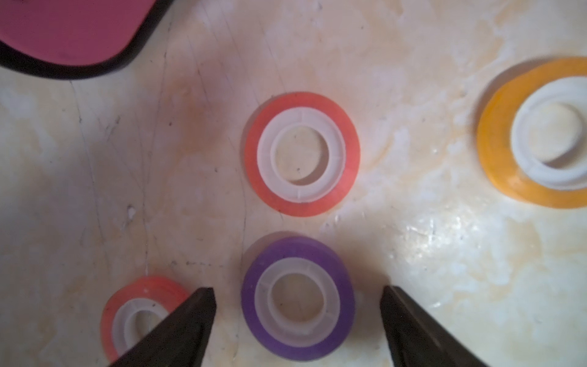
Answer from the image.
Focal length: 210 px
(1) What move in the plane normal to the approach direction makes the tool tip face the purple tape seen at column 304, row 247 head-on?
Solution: right 0.4 cm, up 1.9 cm
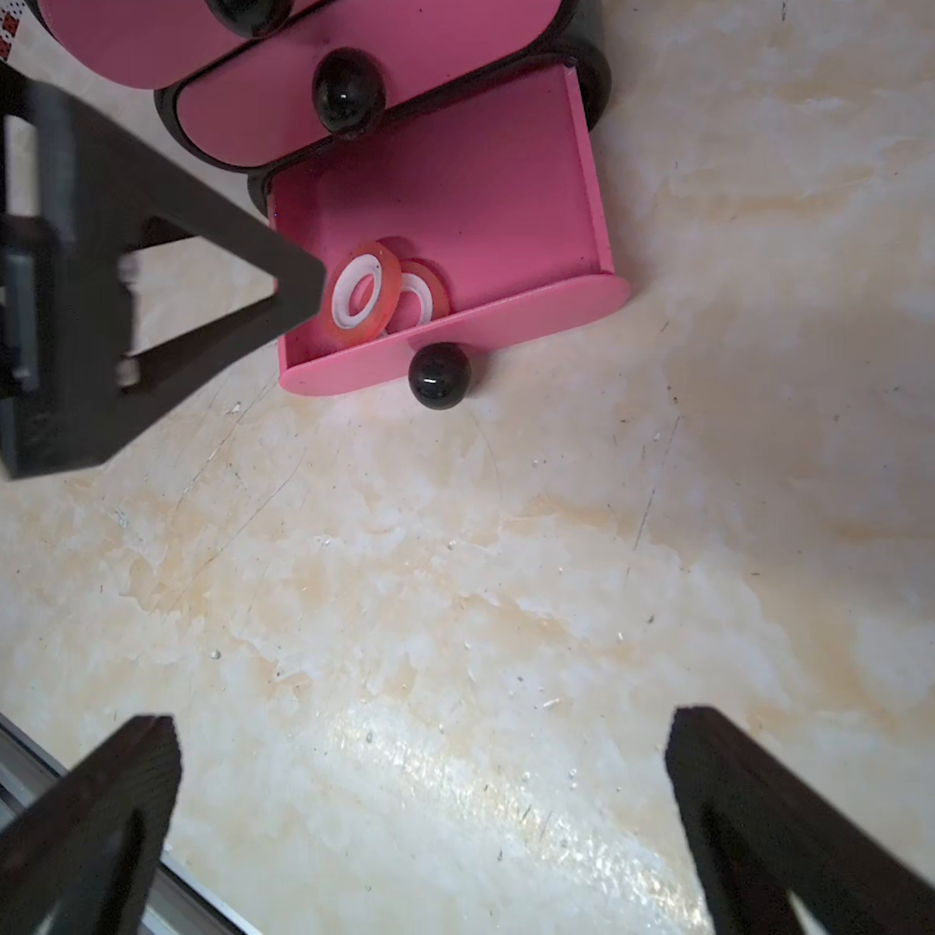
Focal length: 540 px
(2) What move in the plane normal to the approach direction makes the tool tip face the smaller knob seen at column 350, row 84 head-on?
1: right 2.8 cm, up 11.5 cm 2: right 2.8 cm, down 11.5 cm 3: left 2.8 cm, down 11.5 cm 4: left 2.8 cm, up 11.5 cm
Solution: 4
